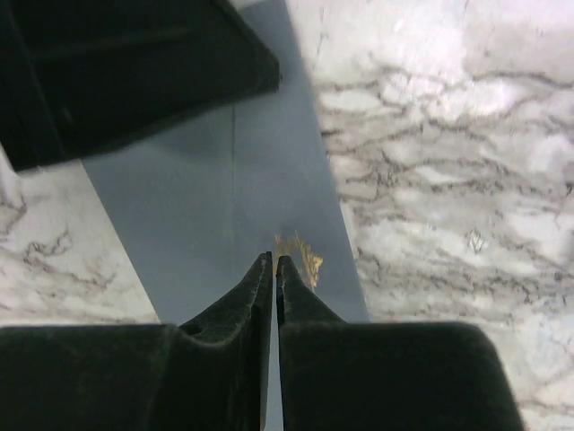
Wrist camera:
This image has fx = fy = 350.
Prompt: Depth reading at point (167, 251)?
A) 177 mm B) 88 mm C) 125 mm
Response: A)

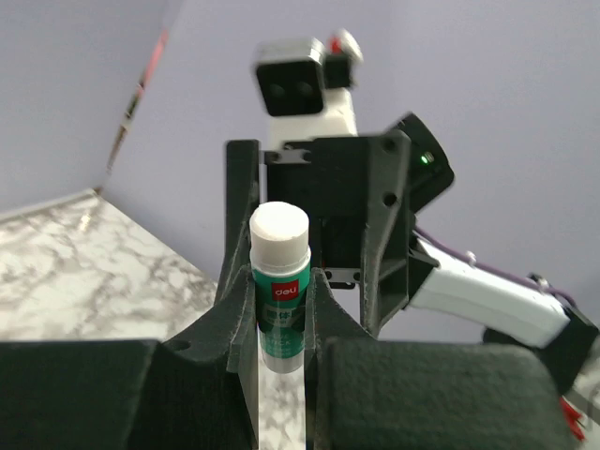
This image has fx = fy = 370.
Prompt: Depth reading at point (401, 105)?
A) 978 mm B) 678 mm
Response: B)

